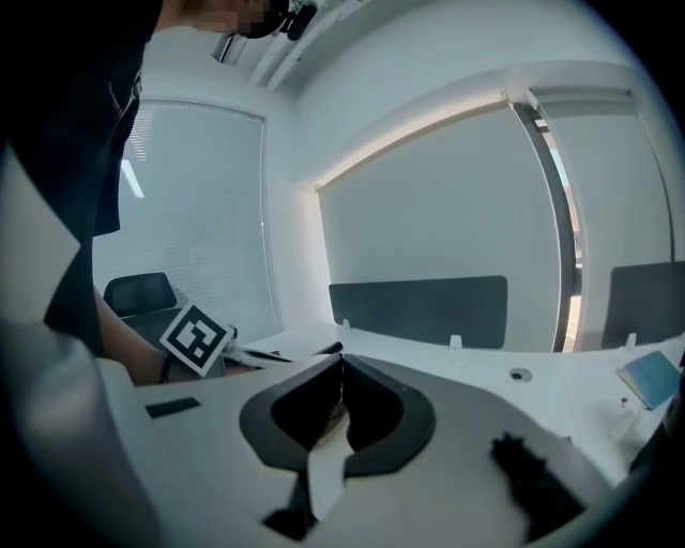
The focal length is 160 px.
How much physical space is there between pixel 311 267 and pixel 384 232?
581 mm

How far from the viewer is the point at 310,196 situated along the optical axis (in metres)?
1.179

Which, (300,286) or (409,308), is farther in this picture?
(300,286)

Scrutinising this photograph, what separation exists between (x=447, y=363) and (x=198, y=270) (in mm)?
1176

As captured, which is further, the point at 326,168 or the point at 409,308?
the point at 326,168

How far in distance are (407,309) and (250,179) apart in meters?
1.195

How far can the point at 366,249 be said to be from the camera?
92.5cm

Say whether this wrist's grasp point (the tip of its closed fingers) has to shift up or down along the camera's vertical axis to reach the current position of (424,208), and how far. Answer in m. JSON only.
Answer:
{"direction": "up", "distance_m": 0.353}

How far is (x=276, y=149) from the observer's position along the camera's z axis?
1.001m

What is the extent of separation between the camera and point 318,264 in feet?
3.910

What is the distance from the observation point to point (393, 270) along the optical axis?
2.705 feet

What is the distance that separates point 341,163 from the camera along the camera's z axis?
36.50 inches

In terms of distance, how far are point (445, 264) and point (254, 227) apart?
107.8 centimetres

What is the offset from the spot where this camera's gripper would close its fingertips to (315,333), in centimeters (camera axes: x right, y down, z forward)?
(-15.7, 28.3, 75.2)

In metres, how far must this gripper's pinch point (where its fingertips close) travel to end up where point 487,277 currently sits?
0.512

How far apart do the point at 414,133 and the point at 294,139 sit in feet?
3.276

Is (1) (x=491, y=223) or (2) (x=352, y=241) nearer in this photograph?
(1) (x=491, y=223)

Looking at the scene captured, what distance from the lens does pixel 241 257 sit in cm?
85.7

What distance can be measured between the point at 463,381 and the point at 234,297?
42.43 inches

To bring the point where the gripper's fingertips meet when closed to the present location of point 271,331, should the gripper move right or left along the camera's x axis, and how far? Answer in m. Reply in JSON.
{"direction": "left", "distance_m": 0.457}

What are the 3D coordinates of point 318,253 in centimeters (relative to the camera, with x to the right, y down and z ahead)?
(-19.8, -15.1, 120.0)

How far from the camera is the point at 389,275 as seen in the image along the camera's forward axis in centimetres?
84.7

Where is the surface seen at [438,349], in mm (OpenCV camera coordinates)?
(338, 276, 504)

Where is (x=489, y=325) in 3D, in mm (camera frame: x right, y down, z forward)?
(451, 165, 389)

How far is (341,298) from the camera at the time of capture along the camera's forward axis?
85.3cm
